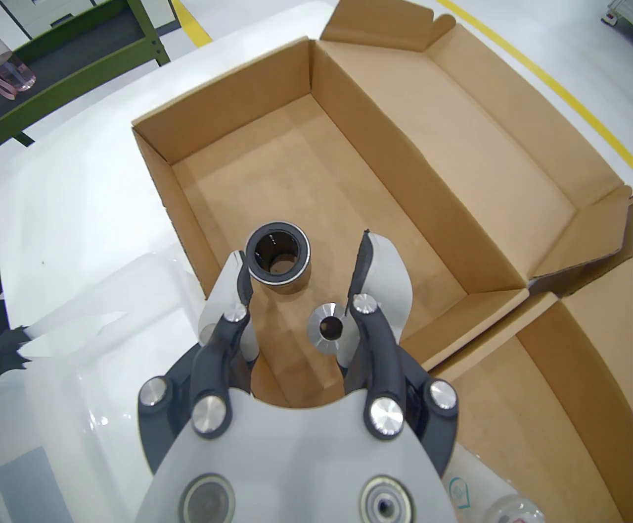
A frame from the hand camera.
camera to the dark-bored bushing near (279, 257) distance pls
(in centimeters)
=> around 22.5cm
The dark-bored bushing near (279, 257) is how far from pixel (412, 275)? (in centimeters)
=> around 13.3cm
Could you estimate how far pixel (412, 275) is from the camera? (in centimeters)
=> around 23.4cm
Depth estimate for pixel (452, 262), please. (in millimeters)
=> around 224mm
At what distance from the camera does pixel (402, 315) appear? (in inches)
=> around 3.8in
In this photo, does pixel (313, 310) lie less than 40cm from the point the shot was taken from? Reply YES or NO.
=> YES
